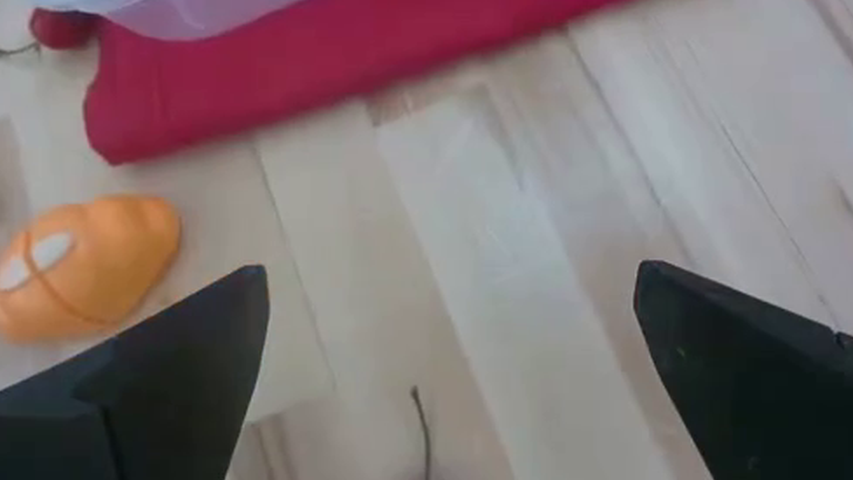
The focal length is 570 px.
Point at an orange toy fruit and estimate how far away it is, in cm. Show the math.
Position in the image: (81, 264)
Opposite edges: (68, 206), (95, 333)
Span in the image = sqrt((95 - 68)^2 + (333 - 206)^2) = 130 px
Real span: about 4.4 cm
Distance from the camera = focal length * real span / span in the image = 570 * 4.4 / 130 = 19.3 cm
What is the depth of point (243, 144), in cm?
21.1
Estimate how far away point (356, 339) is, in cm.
18.9
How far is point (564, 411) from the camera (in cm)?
17.4
